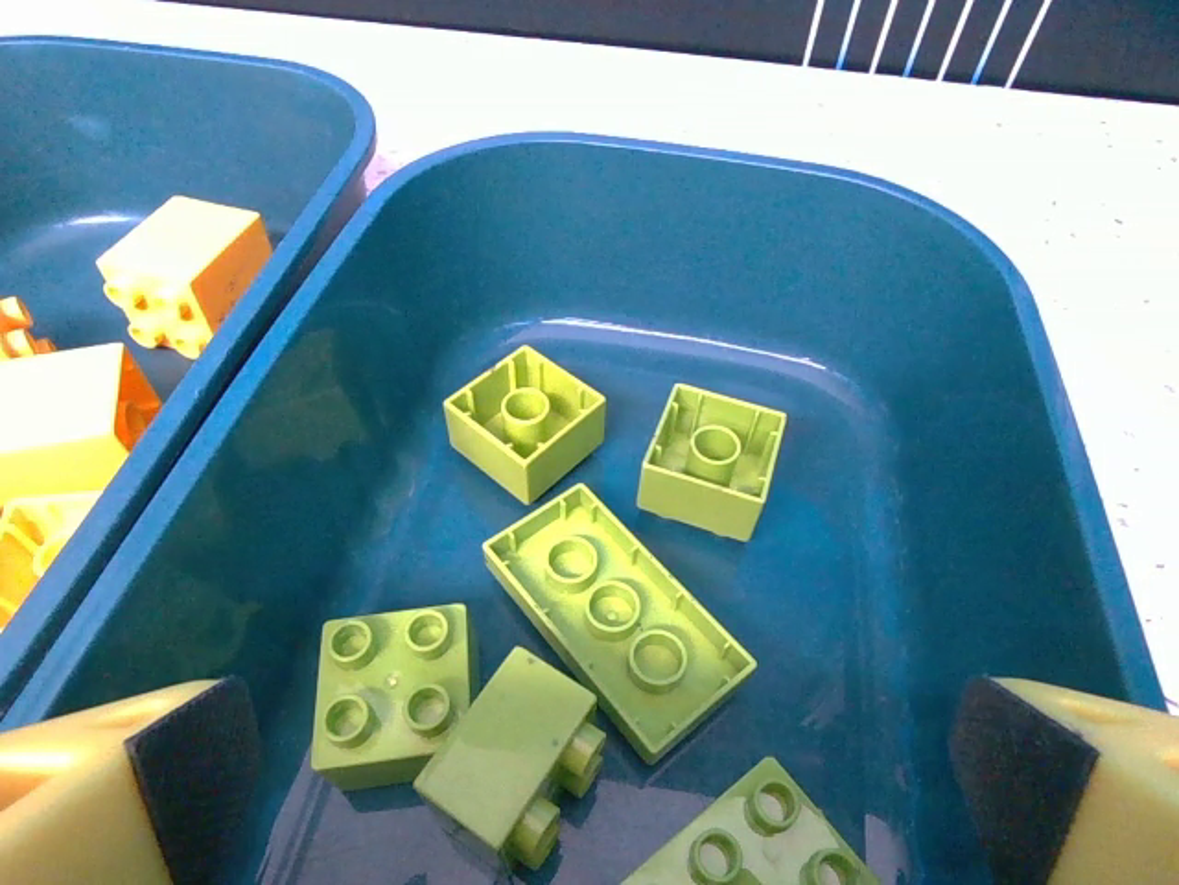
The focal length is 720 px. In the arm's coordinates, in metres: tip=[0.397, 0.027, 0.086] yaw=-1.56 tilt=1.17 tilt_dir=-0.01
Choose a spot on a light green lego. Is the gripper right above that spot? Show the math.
Light green lego: at (636, 637)
Where the gripper would land: (583, 847)
Offset right in the image ≈ 0.011 m
Offset up in the image ≈ 0.041 m
Image right, in the arm's axes = (cos(yaw), sin(yaw)) = (cos(-1.56), sin(-1.56)) = (0.011, -1.000)
Image up, in the arm's axes = (-sin(yaw), cos(yaw)) = (1.000, 0.011)
Move = offset right × image right + offset up × image up = 0.011 × (0.011, -1.000) + 0.041 × (1.000, 0.011) = (0.041, -0.011) m
Target = tip + move = (0.397, 0.027) + (0.041, -0.011) = (0.438, 0.016) m
Distance to move = √(0.041² + (-0.011)²) = 0.042 m
Lined up (within 0.02 m)? 0.042 ≥ 0.02, so no
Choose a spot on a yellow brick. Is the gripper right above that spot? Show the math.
Yellow brick: at (181, 268)
Where the gripper would land: (583, 847)
Offset right in the image ≈ -0.121 m
Offset up in the image ≈ 0.143 m
Image right, in the arm's axes = (cos(yaw), sin(yaw)) = (cos(-1.56), sin(-1.56)) = (0.011, -1.000)
Image up, in the arm's axes = (-sin(yaw), cos(yaw)) = (1.000, 0.011)
Move = offset right × image right + offset up × image up = -0.121 × (0.011, -1.000) + 0.143 × (1.000, 0.011) = (0.142, 0.123) m
Target = tip + move = (0.397, 0.027) + (0.142, 0.123) = (0.539, 0.150) m
Distance to move = √(0.142² + 0.123²) = 0.188 m
Lined up (within 0.02 m)? 0.188 ≥ 0.02, so no
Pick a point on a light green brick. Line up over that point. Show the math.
Light green brick: at (706, 478)
Where the gripper would land: (583, 847)
Offset right in the image ≈ 0.031 m
Offset up in the image ≈ 0.081 m
Image right, in the arm's axes = (cos(yaw), sin(yaw)) = (cos(-1.56), sin(-1.56)) = (0.011, -1.000)
Image up, in the arm's axes = (-sin(yaw), cos(yaw)) = (1.000, 0.011)
Move = offset right × image right + offset up × image up = 0.031 × (0.011, -1.000) + 0.081 × (1.000, 0.011) = (0.081, -0.030) m
Target = tip + move = (0.397, 0.027) + (0.081, -0.030) = (0.478, -0.003) m
Distance to move = √(0.081² + (-0.030)²) = 0.086 m
Lined up before moving (within 0.02 m)? 0.086 ≥ 0.02, so no
